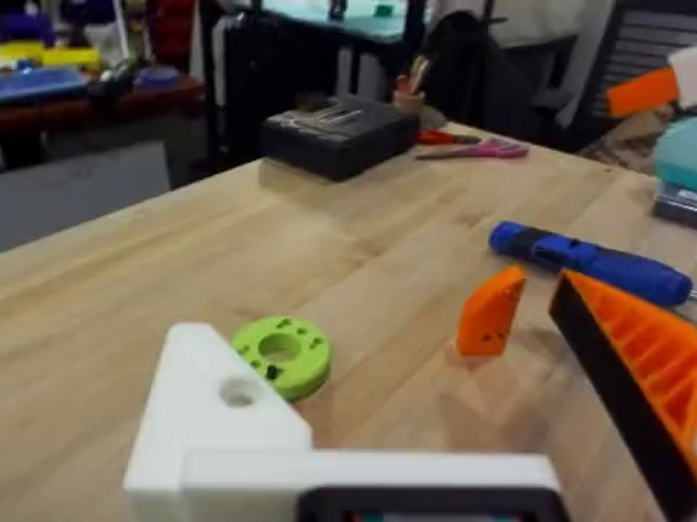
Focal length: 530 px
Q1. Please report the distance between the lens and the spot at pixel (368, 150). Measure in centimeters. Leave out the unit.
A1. 82.4

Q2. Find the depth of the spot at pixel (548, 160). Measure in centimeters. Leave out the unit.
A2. 92.4

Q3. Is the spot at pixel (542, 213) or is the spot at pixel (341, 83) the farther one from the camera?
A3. spot at pixel (341, 83)

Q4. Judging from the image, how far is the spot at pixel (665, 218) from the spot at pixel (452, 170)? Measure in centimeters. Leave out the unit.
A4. 30.0

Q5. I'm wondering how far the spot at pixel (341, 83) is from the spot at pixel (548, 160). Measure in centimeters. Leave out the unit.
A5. 175.2

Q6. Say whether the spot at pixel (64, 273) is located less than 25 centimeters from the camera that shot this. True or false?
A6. False.

